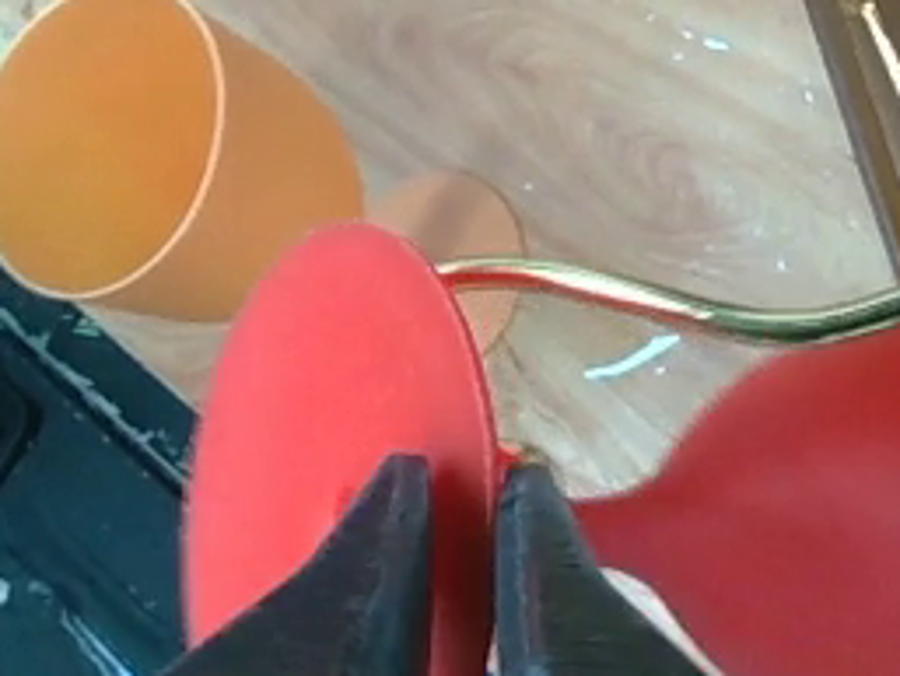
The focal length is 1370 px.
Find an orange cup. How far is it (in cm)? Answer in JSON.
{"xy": [155, 155], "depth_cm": 39.2}
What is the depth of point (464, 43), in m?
0.49
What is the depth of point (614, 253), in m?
0.45
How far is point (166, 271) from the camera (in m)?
0.32
